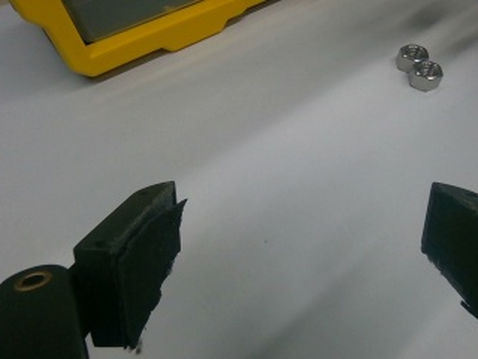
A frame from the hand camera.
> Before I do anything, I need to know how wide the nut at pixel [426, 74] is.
My estimate is 2.2 cm.
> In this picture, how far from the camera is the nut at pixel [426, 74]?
Its depth is about 24.6 cm.
